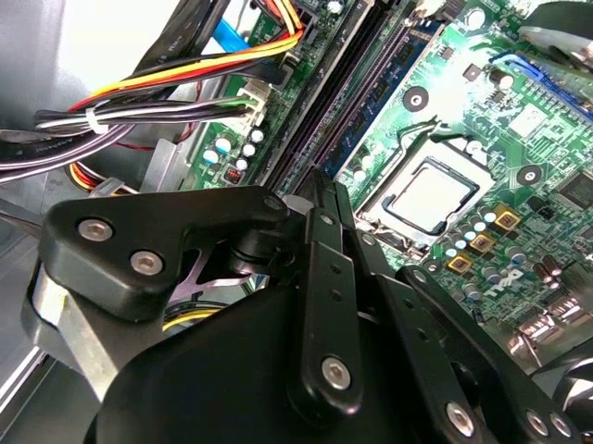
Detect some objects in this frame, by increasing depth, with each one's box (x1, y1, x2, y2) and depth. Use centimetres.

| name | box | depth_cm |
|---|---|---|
| multicolored cable bundle | [0, 0, 303, 191] | 12.9 |
| blue RAM module | [323, 22, 441, 178] | 15.3 |
| green motherboard | [184, 0, 593, 337] | 20.8 |

